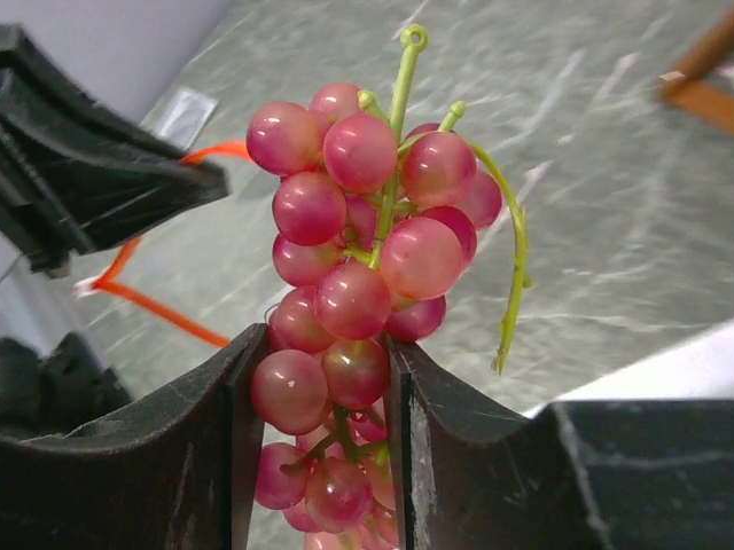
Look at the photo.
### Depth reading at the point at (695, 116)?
From the viewpoint of this photo, the point at (695, 116) is 15.3 inches away.

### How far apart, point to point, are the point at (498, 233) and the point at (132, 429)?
A straight line from the point at (498, 233) to the point at (132, 429) would be 15.1 inches long.

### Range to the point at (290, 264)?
The camera is separated from the point at (290, 264) by 5.3 inches.

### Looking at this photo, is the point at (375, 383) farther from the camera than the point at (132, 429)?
Yes.

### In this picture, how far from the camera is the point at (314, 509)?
From the lens, the point at (314, 509) is about 5.0 inches away.

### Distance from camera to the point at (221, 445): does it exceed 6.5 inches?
No.

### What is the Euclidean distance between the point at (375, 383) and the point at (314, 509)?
The Euclidean distance from the point at (375, 383) to the point at (314, 509) measures 1.4 inches.

